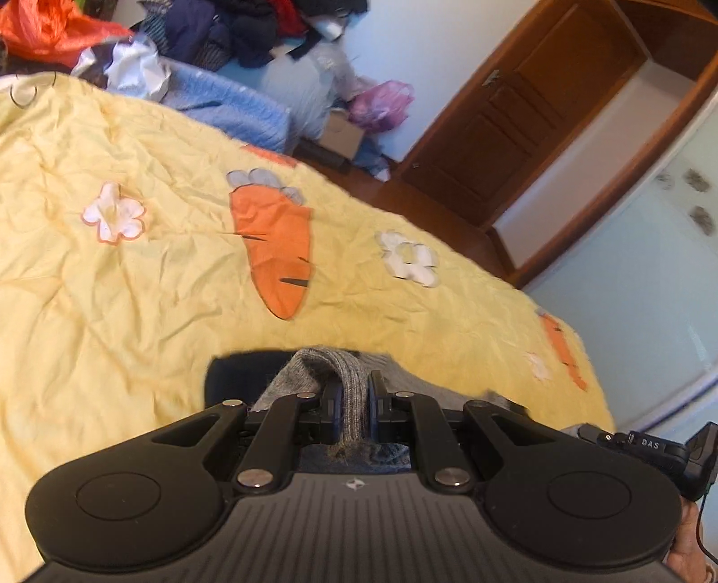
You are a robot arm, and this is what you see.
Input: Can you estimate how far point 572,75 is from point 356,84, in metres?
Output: ~1.455m
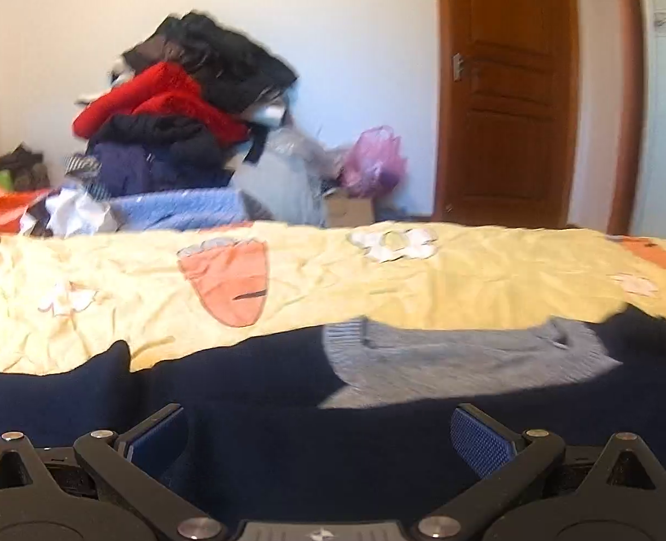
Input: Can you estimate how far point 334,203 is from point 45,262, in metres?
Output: ~1.437m
